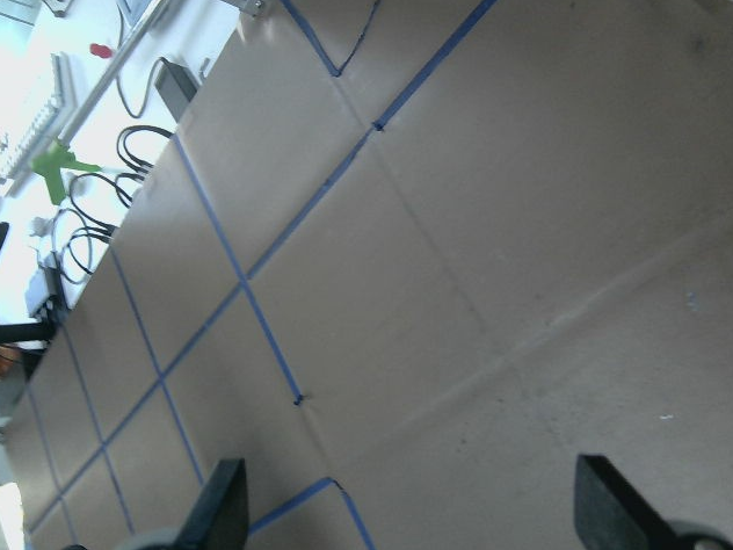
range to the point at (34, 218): 1199mm.
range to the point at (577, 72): 385mm.
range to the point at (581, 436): 395mm.
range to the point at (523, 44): 410mm.
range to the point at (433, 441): 478mm.
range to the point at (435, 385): 473mm.
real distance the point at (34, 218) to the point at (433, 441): 1110mm.
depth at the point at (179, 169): 710mm.
